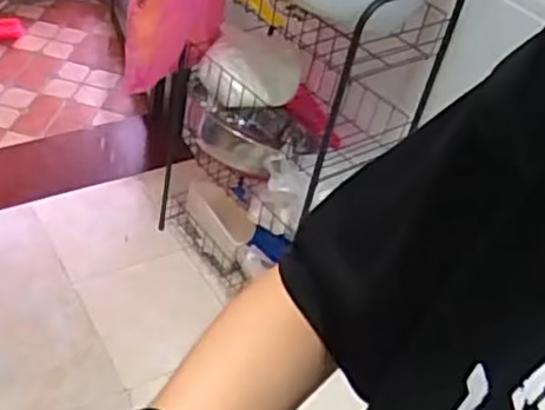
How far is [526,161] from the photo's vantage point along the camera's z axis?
0.291 meters

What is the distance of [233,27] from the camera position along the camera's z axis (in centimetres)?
150.6

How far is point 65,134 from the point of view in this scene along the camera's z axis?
208.3 cm

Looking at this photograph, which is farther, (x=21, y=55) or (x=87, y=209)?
(x=21, y=55)

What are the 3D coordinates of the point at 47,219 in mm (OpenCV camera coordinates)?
(-564, 39, 1775)

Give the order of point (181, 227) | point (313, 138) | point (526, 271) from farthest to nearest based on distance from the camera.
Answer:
point (181, 227) > point (313, 138) > point (526, 271)

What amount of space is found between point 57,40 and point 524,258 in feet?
7.906

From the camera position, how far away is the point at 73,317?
157.4cm

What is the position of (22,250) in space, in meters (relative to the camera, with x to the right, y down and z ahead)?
(-0.596, 0.110, 1.688)

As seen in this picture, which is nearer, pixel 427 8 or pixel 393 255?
pixel 393 255

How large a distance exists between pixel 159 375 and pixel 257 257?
1.044 feet

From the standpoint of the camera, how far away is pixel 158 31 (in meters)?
1.443

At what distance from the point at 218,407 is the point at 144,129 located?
1.932 m

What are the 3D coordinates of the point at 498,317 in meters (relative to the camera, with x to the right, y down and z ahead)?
(0.088, 0.043, 0.314)

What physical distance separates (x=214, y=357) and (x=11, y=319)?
1296 mm

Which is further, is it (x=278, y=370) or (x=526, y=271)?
(x=278, y=370)

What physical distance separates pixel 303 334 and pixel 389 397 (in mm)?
51

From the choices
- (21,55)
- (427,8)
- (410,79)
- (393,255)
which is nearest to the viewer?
(393,255)

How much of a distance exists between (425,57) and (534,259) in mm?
1075

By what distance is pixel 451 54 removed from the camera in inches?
51.35

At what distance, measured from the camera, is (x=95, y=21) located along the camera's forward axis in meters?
2.608

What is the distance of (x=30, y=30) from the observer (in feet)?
8.267

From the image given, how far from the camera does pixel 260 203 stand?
146.3cm
